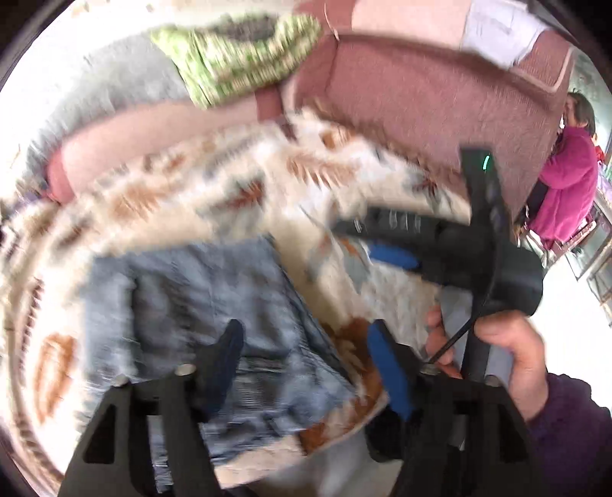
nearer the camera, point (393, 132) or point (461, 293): point (461, 293)
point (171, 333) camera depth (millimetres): 162
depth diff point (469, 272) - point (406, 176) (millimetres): -334
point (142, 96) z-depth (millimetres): 397
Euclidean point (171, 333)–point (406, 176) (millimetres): 495
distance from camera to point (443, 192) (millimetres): 404
